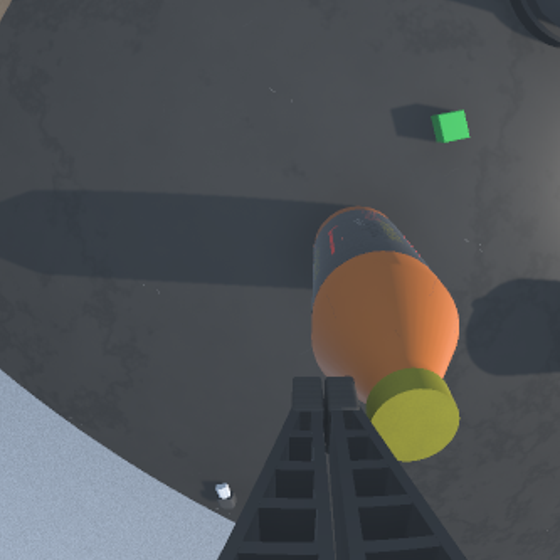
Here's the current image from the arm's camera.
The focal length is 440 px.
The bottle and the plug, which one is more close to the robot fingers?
The answer is the bottle.
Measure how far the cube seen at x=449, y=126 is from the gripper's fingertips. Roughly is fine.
Estimated at 23 centimeters.
